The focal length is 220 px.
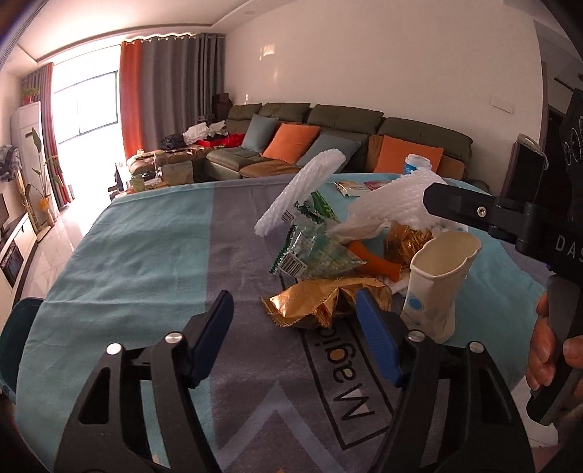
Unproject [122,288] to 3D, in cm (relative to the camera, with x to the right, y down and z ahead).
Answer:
(-16.1, 5.3, 16.1)

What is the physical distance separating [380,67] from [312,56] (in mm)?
769

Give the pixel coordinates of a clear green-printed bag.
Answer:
[310, 247]

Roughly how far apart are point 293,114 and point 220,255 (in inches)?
79.80

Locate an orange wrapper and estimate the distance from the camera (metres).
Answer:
(375, 267), 0.196 metres

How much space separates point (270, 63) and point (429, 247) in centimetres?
285.2

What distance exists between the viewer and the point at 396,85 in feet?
4.19

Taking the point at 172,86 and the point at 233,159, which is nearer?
the point at 233,159

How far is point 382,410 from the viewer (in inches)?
3.79

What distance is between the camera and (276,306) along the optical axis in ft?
0.50

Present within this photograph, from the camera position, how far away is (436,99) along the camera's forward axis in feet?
3.64

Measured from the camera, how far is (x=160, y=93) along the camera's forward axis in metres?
2.37

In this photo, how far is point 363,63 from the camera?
54.19 inches

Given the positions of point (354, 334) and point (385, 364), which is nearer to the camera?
point (385, 364)

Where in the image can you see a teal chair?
(18,338)

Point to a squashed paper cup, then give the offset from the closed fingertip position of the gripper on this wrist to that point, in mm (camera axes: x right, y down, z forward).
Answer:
(437, 284), offset (84, -5, -22)

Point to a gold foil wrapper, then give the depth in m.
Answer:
[321,302], 0.146 m

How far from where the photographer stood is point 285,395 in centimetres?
10.8

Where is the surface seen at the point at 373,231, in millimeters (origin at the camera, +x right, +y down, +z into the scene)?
(83, -2, 224)

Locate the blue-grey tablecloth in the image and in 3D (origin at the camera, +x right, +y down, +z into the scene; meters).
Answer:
(145, 262), at (-0.156, 0.031, 0.197)

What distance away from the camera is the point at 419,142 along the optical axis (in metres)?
1.19

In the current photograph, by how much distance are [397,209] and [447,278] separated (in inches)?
3.84
